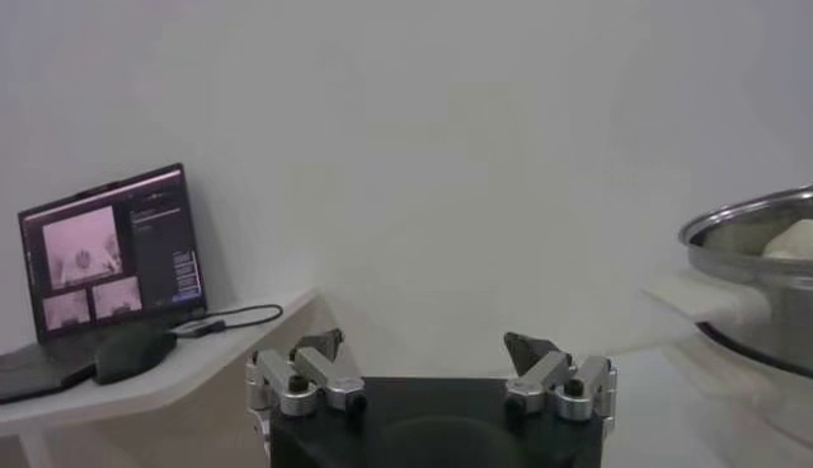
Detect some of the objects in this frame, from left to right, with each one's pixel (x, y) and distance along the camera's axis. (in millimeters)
black laptop: [107, 260]; 731 mm
black computer mouse: [131, 352]; 433 mm
white object in pot: [698, 296]; 295 mm
metal cooking pot: [728, 243]; 387 mm

